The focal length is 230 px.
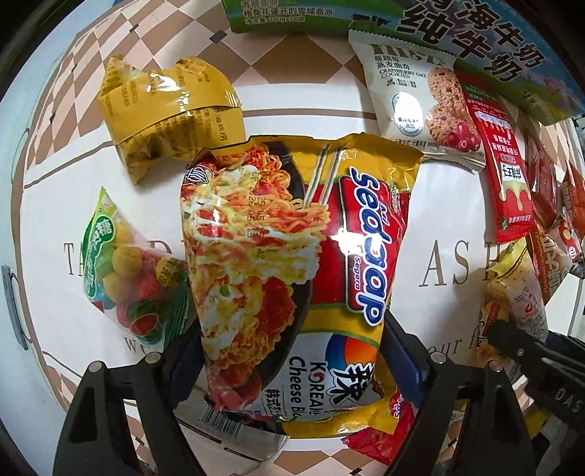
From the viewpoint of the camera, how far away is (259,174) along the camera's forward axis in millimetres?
94

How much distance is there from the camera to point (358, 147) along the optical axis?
98 millimetres

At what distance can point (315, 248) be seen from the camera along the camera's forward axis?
85 mm

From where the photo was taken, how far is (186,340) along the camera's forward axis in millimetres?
84

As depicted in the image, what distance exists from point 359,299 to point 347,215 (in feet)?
0.111

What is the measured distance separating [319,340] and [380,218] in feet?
0.184

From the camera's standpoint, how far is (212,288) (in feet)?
0.278

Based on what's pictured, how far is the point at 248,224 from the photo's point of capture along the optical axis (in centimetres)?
8.6

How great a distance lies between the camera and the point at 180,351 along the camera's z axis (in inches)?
3.01

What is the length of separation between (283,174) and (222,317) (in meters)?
0.065

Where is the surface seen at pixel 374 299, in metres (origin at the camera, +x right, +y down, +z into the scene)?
(0.033, 0.024, 0.084)

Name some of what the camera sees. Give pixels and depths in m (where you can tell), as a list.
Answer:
- worktop [439,205]
- noodle packet [289,278]: 0.085 m

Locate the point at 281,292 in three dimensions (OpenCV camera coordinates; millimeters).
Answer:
(-4, 21, 85)

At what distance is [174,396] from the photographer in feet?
0.192

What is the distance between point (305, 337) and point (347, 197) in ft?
0.193
